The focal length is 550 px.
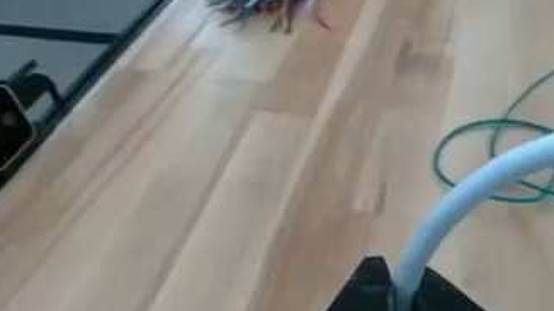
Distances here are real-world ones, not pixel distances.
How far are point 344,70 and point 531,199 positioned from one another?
0.590ft

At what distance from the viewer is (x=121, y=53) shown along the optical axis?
485mm

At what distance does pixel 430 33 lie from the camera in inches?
17.47

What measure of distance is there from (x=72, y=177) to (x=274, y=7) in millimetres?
233

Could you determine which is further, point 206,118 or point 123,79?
point 123,79

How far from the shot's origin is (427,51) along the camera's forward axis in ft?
1.40

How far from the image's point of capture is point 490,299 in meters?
0.26

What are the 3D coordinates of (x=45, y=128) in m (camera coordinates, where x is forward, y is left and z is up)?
(0.412, 0.161, 0.018)

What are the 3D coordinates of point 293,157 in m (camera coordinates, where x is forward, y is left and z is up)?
(0.358, -0.012, -0.002)

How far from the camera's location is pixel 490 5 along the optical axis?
46.2 cm

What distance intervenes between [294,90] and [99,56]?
17.8cm

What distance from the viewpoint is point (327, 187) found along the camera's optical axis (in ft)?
1.09

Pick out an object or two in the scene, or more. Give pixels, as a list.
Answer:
- white cord (549,163)

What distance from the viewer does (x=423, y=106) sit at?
37.7cm

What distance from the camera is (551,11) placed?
44.4 centimetres

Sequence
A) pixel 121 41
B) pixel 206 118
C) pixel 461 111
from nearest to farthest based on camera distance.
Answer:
pixel 461 111
pixel 206 118
pixel 121 41

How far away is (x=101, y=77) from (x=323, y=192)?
0.748 ft
